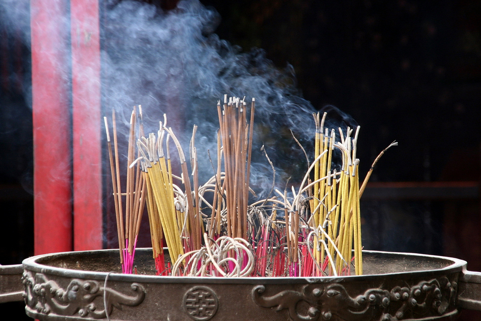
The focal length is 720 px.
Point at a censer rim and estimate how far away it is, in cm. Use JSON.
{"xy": [150, 278], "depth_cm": 118.9}
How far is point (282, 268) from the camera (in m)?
1.53
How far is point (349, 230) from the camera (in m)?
1.41
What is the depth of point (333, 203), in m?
1.48
